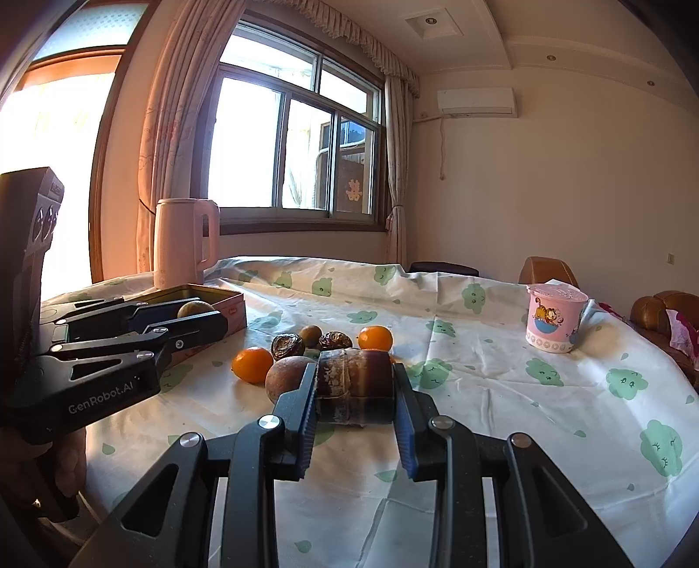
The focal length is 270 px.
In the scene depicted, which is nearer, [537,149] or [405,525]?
[405,525]

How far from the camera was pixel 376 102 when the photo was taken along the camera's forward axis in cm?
216.0

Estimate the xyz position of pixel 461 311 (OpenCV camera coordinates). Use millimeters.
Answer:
(186, 18, 429)

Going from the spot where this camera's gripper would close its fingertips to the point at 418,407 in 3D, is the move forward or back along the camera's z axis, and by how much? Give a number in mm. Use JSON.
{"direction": "back", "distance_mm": 43}

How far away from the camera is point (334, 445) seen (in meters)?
0.165

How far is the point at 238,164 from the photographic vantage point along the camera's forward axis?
4.429 ft

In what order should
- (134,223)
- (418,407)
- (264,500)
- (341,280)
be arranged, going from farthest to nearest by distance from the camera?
(134,223)
(341,280)
(418,407)
(264,500)

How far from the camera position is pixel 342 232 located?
205.1cm

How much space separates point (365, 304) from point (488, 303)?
0.219m

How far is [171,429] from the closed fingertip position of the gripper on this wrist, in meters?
0.152

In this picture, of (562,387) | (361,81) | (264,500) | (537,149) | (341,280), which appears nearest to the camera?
(264,500)

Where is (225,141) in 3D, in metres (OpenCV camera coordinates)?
(-0.735, -0.924, 1.229)

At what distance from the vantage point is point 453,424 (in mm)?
75

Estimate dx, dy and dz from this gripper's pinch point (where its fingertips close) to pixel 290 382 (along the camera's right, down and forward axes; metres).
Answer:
(-0.043, 0.019, 0.044)

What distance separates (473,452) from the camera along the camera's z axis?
0.061 meters

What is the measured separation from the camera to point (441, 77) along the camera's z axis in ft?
6.595

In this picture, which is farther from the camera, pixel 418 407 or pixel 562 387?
pixel 562 387

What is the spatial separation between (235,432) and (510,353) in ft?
1.067

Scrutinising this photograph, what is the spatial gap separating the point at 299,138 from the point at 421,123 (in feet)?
4.832

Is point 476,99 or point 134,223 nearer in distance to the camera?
point 134,223

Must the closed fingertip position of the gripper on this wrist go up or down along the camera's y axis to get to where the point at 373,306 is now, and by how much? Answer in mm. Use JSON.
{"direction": "up", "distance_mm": 27}

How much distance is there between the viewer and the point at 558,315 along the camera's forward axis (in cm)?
28.6

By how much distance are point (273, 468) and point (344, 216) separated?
2.212 metres

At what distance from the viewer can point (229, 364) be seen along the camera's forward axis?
10.09 inches

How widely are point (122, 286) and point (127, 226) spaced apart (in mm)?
674

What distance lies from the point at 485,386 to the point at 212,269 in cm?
65.5

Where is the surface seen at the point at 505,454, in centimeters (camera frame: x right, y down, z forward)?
(4.6, 4.6, 6.1)
